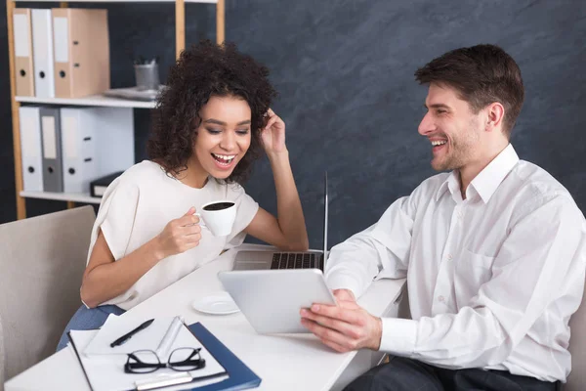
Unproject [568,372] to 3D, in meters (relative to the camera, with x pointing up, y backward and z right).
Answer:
(-0.40, -1.58, 0.63)

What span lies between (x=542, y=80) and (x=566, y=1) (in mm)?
306

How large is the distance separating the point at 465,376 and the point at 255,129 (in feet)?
3.13

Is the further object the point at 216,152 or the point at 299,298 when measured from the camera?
the point at 216,152

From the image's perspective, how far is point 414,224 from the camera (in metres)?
1.85

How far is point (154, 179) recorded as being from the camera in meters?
1.91

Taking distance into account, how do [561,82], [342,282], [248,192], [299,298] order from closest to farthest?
[299,298]
[342,282]
[561,82]
[248,192]

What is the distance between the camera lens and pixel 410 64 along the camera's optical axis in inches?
112

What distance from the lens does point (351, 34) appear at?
2.91m

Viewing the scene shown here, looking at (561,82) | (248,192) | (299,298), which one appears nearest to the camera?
(299,298)

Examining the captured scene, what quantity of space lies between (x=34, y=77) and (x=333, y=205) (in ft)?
4.64

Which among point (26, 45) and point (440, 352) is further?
point (26, 45)

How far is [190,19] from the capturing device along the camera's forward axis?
122 inches

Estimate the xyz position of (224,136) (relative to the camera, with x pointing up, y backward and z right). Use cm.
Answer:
(16, -191, -19)

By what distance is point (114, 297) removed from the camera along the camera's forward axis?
188cm

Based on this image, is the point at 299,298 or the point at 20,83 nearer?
the point at 299,298

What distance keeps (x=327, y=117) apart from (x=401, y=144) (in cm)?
34

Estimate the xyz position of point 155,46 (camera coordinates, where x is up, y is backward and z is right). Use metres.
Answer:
(0.68, -3.16, -0.63)

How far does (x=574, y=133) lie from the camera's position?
2.71 metres

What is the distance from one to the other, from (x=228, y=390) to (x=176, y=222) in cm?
62

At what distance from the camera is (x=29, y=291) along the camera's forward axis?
188 cm

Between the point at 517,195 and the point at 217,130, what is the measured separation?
815 millimetres

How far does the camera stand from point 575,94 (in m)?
2.69
